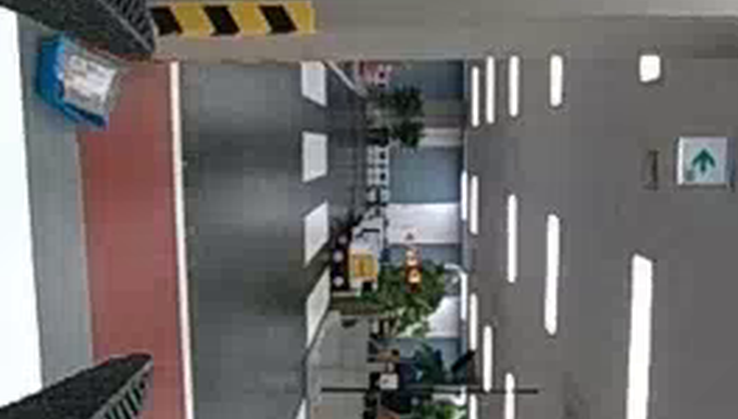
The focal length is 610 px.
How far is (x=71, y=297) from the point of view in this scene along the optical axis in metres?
2.045

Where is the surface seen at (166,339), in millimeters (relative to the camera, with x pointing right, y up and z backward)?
(-949, -610, -2868)

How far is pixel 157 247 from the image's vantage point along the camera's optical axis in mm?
2775

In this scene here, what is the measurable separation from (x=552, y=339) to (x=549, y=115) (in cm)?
248.6

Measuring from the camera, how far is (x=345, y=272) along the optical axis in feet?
31.242

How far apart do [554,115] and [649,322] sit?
308.5 cm

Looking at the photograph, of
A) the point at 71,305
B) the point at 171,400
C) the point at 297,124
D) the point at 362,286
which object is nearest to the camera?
the point at 71,305

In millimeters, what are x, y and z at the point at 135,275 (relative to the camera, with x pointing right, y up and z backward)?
(-963, -272, -2531)

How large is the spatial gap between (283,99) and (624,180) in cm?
312.2

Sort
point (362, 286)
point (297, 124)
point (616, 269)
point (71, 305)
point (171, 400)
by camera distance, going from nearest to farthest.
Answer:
1. point (71, 305)
2. point (171, 400)
3. point (616, 269)
4. point (297, 124)
5. point (362, 286)

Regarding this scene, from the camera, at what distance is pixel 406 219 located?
15246 millimetres

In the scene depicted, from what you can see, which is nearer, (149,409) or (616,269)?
(149,409)

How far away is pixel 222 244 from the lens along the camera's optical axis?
3.754 m

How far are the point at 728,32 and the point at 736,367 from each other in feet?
5.513

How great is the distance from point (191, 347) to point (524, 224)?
5.781 m

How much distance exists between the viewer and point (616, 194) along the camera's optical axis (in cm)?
457.5

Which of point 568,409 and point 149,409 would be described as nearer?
point 149,409

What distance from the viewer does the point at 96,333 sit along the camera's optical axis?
2.217 m

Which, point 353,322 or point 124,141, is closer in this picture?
point 124,141

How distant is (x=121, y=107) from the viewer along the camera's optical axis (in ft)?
7.942

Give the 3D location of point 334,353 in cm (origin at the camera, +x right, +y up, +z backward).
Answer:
(-49.4, -205.5, -867.4)

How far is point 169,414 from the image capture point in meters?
2.889

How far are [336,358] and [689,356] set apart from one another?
19.708ft
